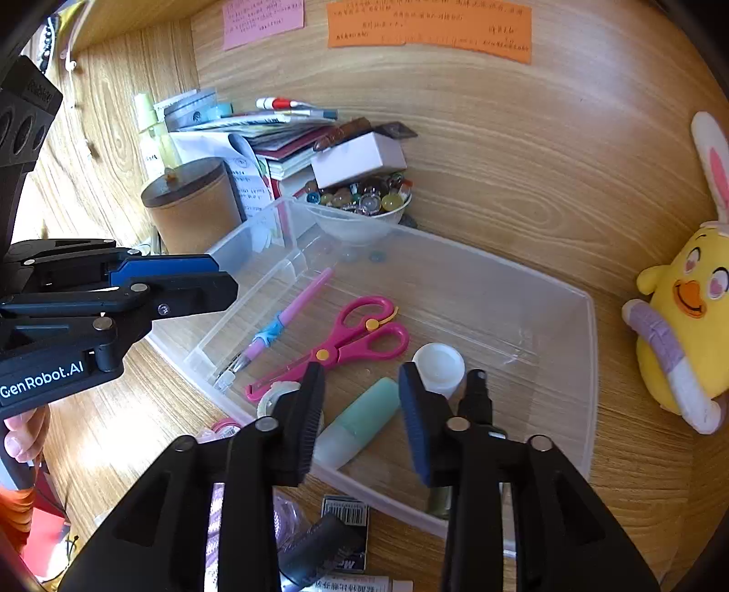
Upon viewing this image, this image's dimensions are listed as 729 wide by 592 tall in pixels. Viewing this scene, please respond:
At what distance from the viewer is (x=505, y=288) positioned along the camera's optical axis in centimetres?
17.6

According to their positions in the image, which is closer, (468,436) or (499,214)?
(468,436)

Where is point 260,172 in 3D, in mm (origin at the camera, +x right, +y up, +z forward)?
(-95, 126, 240)

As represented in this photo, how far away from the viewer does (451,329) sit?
0.219 metres

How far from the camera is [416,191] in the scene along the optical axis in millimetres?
296

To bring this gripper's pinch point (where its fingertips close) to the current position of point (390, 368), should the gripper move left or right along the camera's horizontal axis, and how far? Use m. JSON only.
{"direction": "right", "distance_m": 0.022}

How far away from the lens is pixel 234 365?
0.665 ft

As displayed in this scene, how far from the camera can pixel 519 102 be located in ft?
0.576

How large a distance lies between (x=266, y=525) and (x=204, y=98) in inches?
18.72

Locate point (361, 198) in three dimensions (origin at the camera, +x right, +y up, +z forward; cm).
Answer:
(0.2, 9.7, 24.9)

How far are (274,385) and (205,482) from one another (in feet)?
0.339

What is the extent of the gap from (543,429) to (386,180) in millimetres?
263

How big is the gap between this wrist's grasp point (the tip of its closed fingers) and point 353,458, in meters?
0.067

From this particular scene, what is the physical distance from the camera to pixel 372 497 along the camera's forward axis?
82mm

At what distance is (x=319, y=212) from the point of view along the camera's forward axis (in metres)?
0.217

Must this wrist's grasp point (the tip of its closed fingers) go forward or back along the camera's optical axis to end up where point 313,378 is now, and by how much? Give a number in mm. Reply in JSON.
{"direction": "back", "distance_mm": 21}

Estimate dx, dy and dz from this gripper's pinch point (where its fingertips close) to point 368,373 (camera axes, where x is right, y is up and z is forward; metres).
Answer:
(0.006, -0.014, 0.069)

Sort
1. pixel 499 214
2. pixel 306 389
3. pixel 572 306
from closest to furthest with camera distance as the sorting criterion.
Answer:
1. pixel 306 389
2. pixel 572 306
3. pixel 499 214

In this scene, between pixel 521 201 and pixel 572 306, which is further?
pixel 521 201

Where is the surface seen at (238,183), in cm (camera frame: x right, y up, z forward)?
(-12.7, 12.6, 26.0)

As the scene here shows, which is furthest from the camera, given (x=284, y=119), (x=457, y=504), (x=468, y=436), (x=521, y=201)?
(x=521, y=201)

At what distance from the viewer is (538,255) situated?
0.267 m

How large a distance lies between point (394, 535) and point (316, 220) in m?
0.236

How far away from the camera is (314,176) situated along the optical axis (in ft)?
0.917

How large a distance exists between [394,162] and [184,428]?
294 millimetres

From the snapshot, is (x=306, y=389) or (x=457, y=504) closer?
(x=457, y=504)

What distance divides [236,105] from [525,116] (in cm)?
37.9
